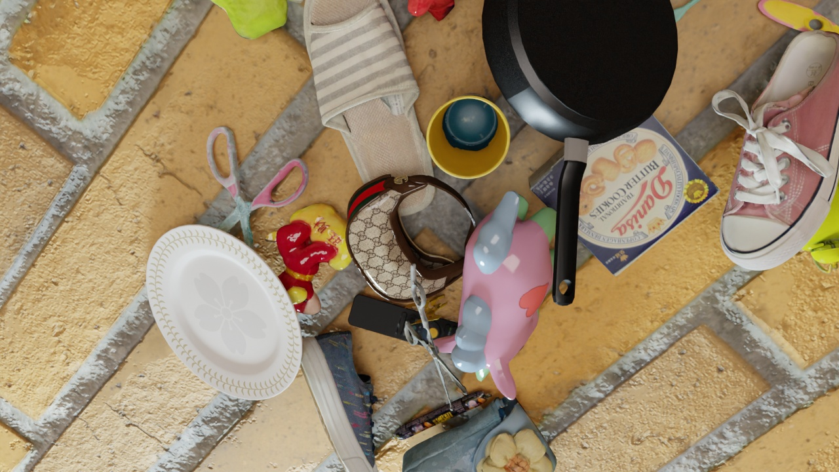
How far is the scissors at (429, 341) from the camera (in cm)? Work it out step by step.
Edges: (410, 266), (464, 396)
Real size parallel to the image plane ≈ 15.7 cm
Size in pixels = sqrt((464 - 410)^2 + (396 - 266)^2) = 141 px
Focal length ≈ 600 px
Depth = focal length * real size / size in pixels = 600 * 15.7 / 141 = 66.8 cm
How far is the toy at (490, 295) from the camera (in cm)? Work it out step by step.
Edges: (523, 197), (468, 372)
Real size parallel to the image plane ≈ 19.9 cm
Size in pixels = sqrt((523 - 468)^2 + (372 - 197)^2) = 183 px
Depth = focal length * real size / size in pixels = 600 * 19.9 / 183 = 65.2 cm
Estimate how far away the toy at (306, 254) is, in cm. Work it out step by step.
Edges: (279, 278), (346, 222)
Real size parallel to the image plane ≈ 10.4 cm
Size in pixels = sqrt((346 - 279)^2 + (278 - 222)^2) = 87 px
Depth = focal length * real size / size in pixels = 600 * 10.4 / 87 = 71.7 cm
